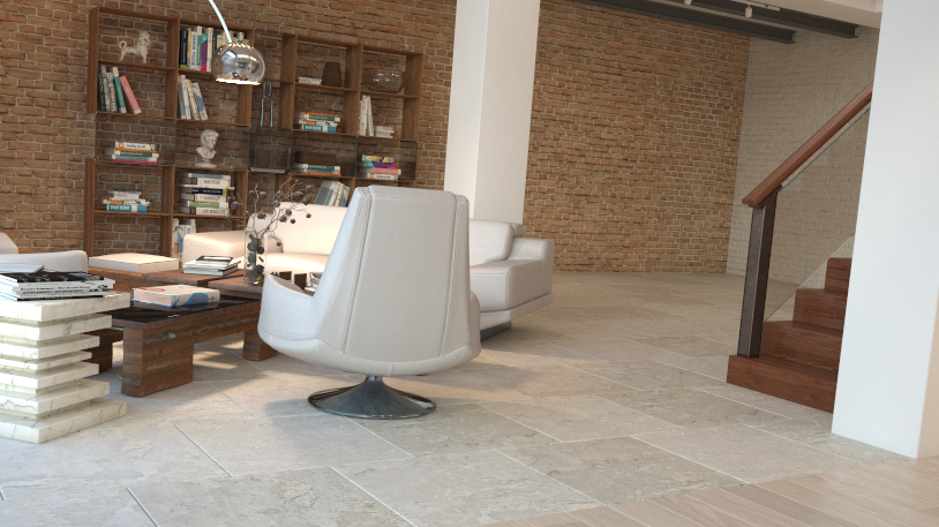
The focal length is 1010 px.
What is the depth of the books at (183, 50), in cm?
879.5
